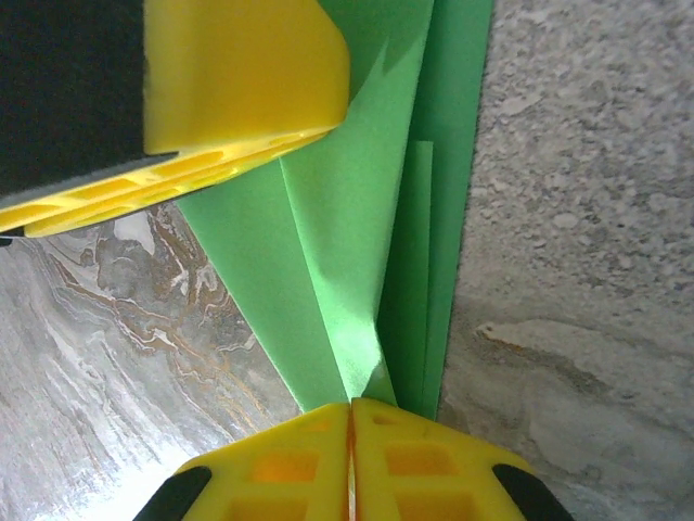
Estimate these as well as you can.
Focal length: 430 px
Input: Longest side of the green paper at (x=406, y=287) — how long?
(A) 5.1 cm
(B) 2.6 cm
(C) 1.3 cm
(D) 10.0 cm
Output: (A)
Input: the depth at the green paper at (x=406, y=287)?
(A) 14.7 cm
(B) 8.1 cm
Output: (B)
